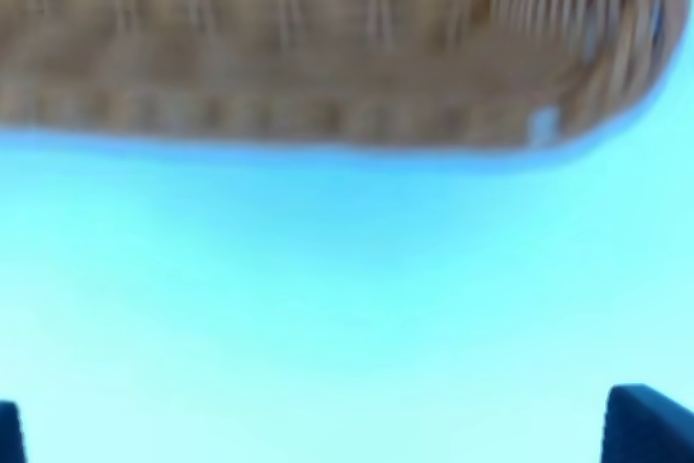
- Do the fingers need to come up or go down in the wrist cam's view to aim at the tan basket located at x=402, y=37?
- up
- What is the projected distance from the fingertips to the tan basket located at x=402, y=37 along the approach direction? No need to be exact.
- 6 inches
